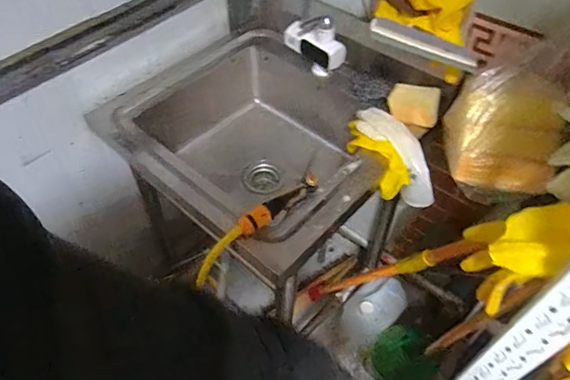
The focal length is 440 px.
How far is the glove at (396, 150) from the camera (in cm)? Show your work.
Opposite edges: (358, 111), (428, 207)
Physical size ≈ 25.2 cm
Apparent size = √((428 - 358)² + (207 - 111)²) = 119 px
Depth = focal length × physical size / apparent size = 440 × 25.2 / 119 = 93.2 cm
